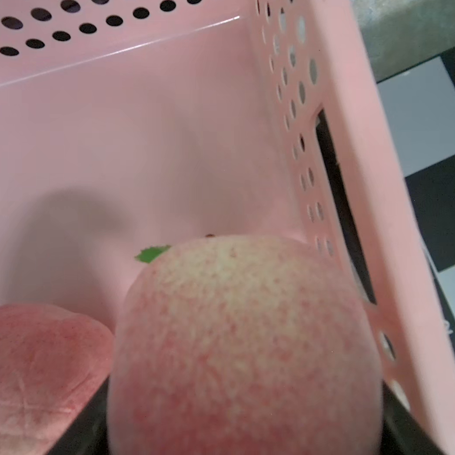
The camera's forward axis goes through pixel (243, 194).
Prompt: Give the coordinates of the peach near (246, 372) relative to where the fingertips meet when the gripper is closed, in metres, camera axes x right, y down, z forward.
Response: (0.001, -0.019, -0.037)

